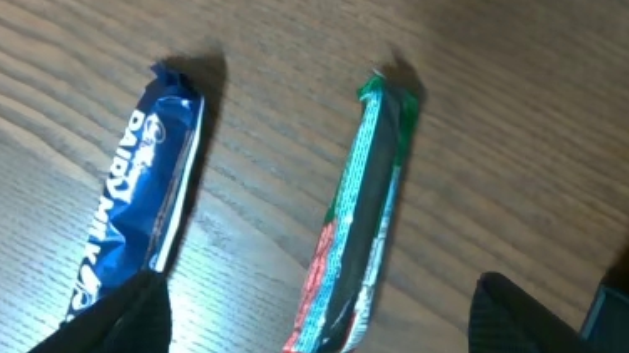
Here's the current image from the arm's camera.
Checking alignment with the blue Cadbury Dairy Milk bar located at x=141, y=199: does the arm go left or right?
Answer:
left
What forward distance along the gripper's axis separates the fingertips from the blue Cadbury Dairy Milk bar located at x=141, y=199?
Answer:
131 mm
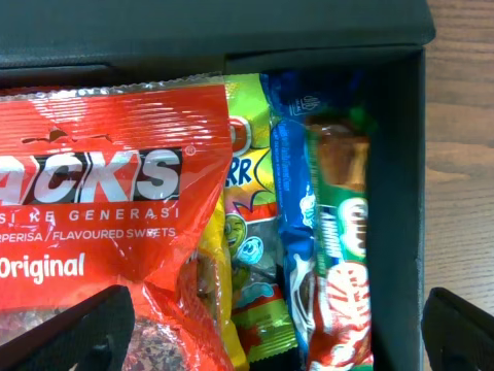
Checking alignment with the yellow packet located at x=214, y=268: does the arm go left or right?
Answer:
left
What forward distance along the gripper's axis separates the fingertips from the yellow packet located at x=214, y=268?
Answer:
56 mm
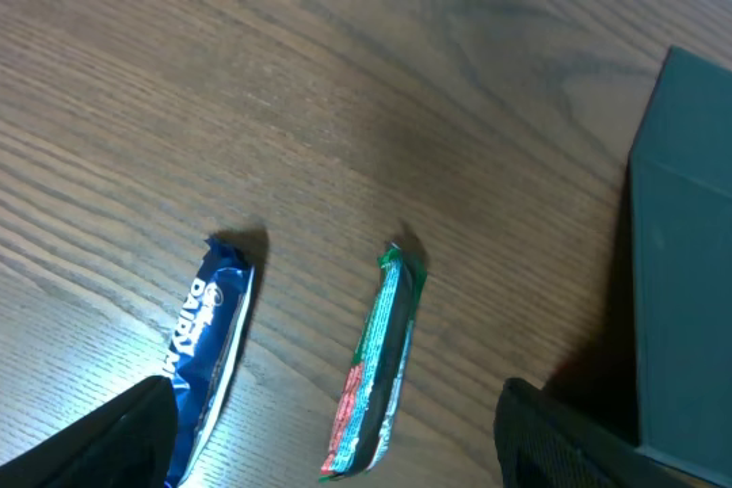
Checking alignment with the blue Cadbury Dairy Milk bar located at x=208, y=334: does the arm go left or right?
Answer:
left
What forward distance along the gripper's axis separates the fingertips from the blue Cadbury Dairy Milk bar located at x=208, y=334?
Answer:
122 mm
